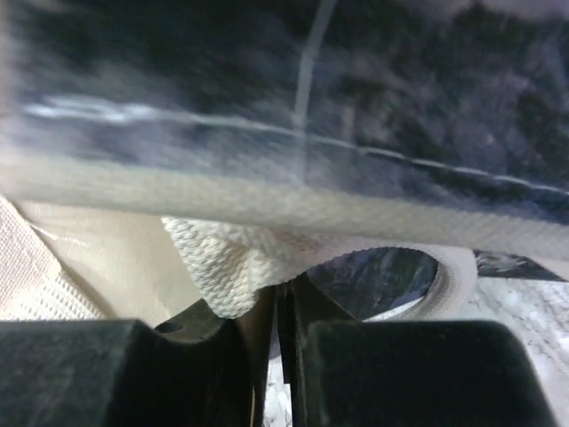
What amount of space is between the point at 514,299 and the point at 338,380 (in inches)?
9.99

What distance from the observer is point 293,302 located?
9.4cm

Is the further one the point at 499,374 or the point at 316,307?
the point at 316,307

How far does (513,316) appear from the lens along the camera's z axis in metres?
0.235

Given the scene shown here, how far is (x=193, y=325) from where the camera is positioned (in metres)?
0.075

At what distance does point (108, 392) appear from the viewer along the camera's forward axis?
0.031 meters

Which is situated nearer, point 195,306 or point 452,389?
point 452,389

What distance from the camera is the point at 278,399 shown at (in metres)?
0.311

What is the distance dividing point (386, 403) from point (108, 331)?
0.027m

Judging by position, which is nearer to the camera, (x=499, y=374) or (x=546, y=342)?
(x=499, y=374)

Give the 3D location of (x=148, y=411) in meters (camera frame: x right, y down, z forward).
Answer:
(-0.015, 0.021, 0.037)

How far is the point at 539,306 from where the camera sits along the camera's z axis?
0.229 meters

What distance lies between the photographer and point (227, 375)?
6.7 centimetres

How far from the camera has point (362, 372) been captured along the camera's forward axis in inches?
1.27

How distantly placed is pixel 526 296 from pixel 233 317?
0.760 ft

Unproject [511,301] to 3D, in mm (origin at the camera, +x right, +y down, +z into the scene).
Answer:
(153, 58, 236)
